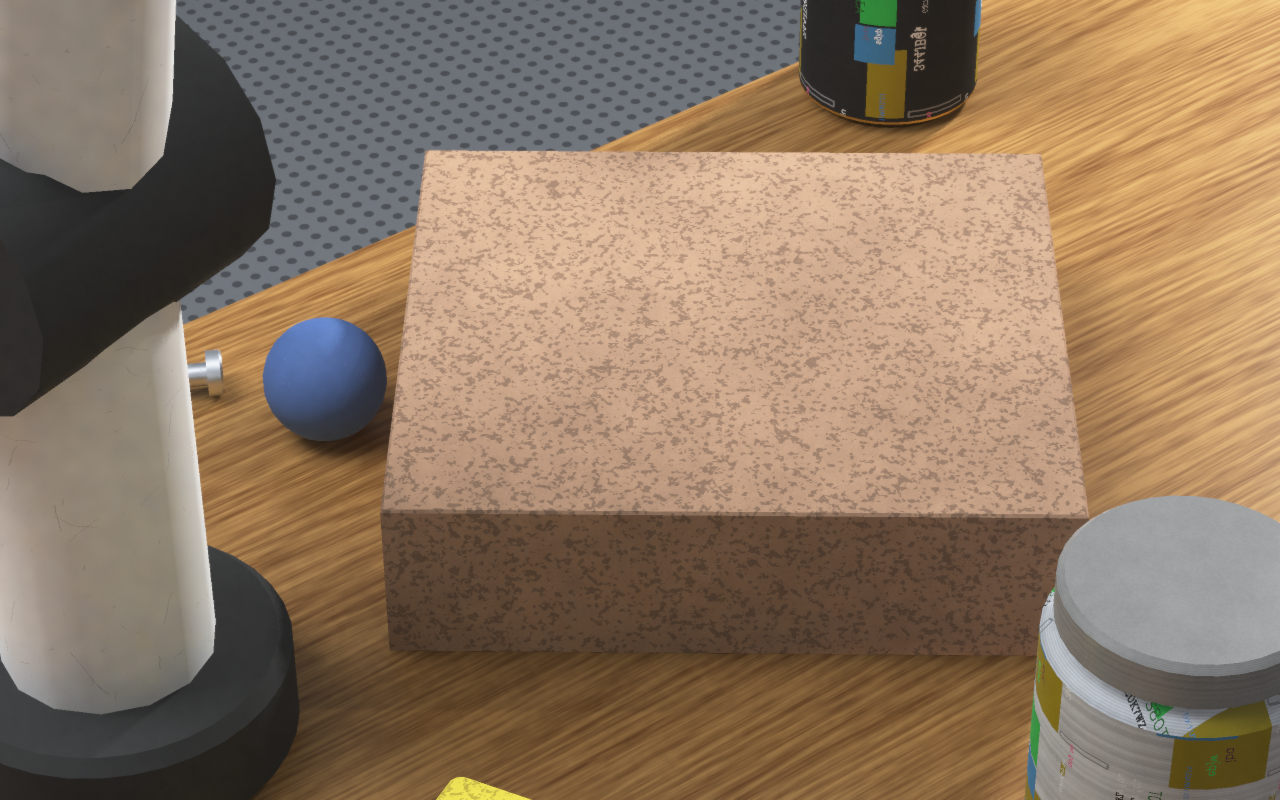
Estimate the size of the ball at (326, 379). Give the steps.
True size ≈ 3.9 cm
Opposite edges: (263, 379), (386, 379)
Size in the image = 386 - 263 = 123 px
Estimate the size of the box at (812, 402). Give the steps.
True size ≈ 20.5 cm
Opposite edges: (394, 399), (1073, 405)
Size in the image = sqrt((1073 - 394)^2 + (405 - 399)^2) = 679 px
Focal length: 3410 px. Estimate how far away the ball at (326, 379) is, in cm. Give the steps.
Distance = focal length * true size / size in the image = 3410 * 3.9 / 123 = 108.1 cm
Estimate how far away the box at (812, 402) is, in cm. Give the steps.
Distance = focal length * true size / size in the image = 3410 * 20.5 / 679 = 103.0 cm
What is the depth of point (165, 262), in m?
0.867
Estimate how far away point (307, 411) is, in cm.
108.1
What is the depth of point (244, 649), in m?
0.973
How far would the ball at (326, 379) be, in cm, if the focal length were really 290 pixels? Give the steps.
Distance = focal length * true size / size in the image = 290 * 3.9 / 123 = 9.2 cm
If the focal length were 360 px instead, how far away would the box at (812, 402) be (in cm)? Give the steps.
Distance = focal length * true size / size in the image = 360 * 20.5 / 679 = 10.9 cm
